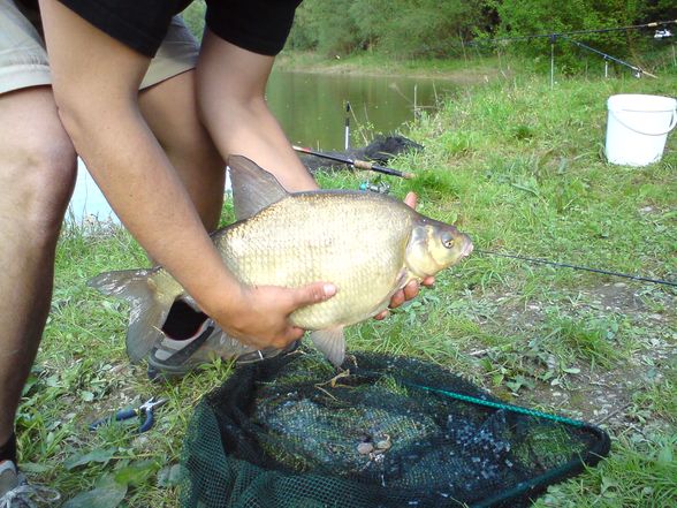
The estimated depth of the white bucket from the camera is 14 feet.
Edge to edge, the white bucket spans 1 foot.
